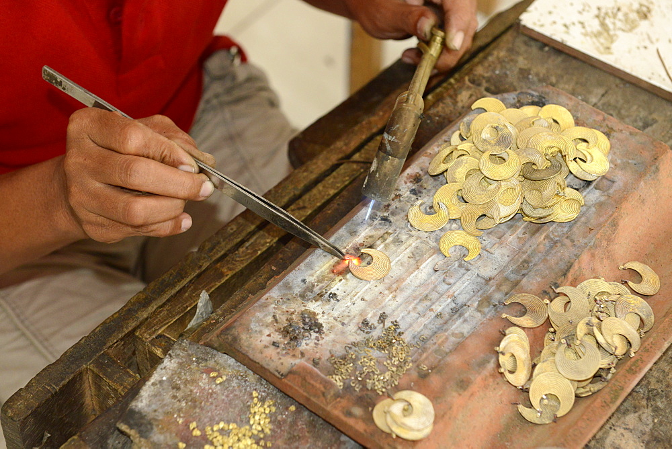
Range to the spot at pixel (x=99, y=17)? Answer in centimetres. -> Roughly 55.9 centimetres
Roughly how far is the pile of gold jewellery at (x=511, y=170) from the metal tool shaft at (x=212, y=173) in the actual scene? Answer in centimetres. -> Roughly 15.8 centimetres
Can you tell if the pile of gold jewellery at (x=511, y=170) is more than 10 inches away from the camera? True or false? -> True
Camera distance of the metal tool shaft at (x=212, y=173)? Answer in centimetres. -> Roughly 48.7 centimetres
